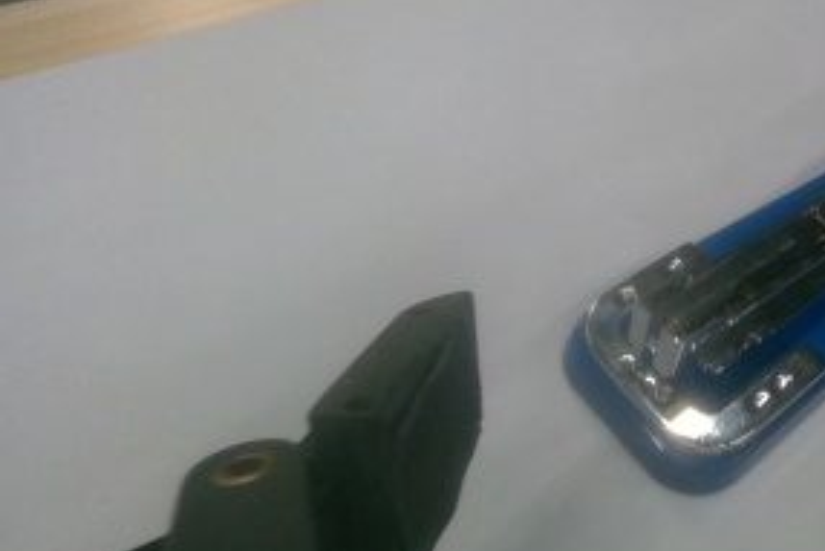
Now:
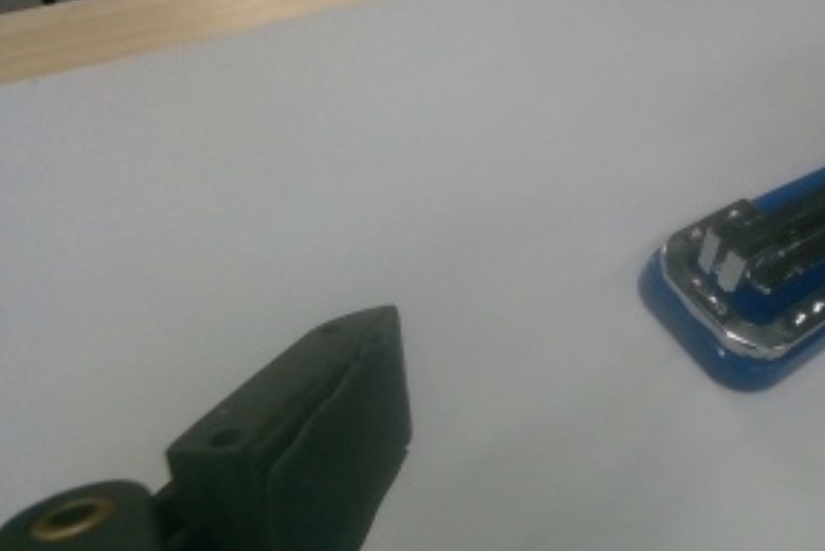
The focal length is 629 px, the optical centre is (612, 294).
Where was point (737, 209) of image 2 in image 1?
[680, 256]
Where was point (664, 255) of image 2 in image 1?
[590, 323]
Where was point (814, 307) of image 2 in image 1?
[780, 382]
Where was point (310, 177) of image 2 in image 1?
[163, 244]
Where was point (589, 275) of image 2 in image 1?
[505, 350]
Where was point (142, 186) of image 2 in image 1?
out of view
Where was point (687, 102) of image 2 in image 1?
[626, 123]
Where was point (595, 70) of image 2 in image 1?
[518, 91]
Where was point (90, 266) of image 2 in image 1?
out of view
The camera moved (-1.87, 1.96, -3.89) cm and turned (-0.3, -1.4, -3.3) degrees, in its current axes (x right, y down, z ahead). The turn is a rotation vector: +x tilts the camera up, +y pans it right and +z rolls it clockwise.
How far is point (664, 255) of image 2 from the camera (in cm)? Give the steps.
In image 1: (590, 323)
Lens distortion: small
Corrected for the turn = (590, 323) rotated by (0.3, 1.4, 3.3) degrees = (604, 319)
Disparity in y = 319 − 255 = 64 px
Pixels from centre = 319 − 294 = 25 px
Depth = (focal length × move down − pixels from centre × move ahead) / disparity = (629 × 1.96 − 25 × (-3.89)) / 64 = (1232.84 − (-97.25)) / 64 = 1330.09 / 64 = 20.8 cm
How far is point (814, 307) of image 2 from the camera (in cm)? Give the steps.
In image 1: (780, 382)
Lens distortion: small
Corrected for the turn = (780, 382) rotated by (0.3, 1.4, 3.3) degrees = (791, 389)
Disparity in y = 389 − 307 = 82 px
Pixels from centre = 389 − 294 = 95 px
Depth = (focal length × move down − pixels from centre × move ahead) / disparity = (629 × 1.96 − 95 × (-3.89)) / 82 = (1232.84 − (-369.55)) / 82 = 1602.39 / 82 = 19.5 cm
